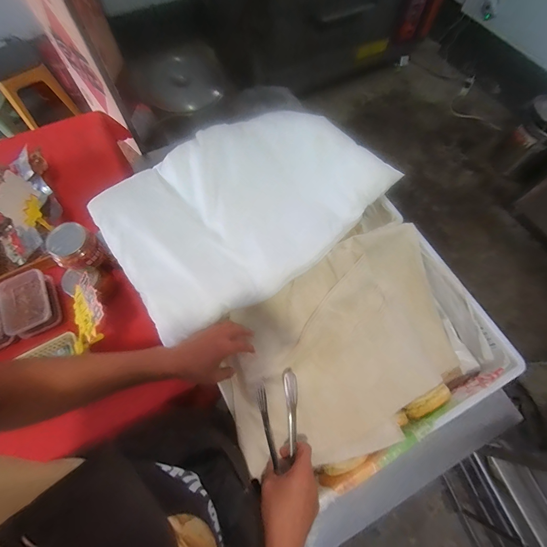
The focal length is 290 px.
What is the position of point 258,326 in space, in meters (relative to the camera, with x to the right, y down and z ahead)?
(-0.033, 0.119, 0.646)

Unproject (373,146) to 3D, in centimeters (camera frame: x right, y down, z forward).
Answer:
(68.9, -87.1, 199.0)

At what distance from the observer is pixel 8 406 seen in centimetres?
35.7

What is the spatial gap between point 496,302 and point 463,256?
1.126ft

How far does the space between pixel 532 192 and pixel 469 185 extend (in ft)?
1.146

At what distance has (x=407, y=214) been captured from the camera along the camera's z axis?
6.358 ft

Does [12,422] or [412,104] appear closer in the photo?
[12,422]

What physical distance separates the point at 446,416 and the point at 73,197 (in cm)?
142.1

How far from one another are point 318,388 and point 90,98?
1.918 metres

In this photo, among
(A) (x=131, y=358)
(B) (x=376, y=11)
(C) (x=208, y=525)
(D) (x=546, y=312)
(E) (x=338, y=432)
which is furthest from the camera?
(B) (x=376, y=11)

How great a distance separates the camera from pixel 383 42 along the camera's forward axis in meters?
2.178

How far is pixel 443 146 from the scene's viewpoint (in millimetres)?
2135

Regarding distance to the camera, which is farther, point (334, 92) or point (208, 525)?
point (334, 92)

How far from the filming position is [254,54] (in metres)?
2.014

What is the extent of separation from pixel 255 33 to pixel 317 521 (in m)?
2.481

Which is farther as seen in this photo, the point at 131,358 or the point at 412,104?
the point at 412,104

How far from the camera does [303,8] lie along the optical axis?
1.871 meters

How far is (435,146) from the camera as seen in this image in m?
2.097

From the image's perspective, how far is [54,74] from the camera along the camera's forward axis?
2.037 meters

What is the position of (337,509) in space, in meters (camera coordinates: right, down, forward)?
(0.134, 0.496, 0.610)

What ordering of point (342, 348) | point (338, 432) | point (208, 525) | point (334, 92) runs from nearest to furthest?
point (208, 525), point (338, 432), point (342, 348), point (334, 92)

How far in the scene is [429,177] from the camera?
6.656 ft

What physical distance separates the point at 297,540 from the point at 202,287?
1.495 ft
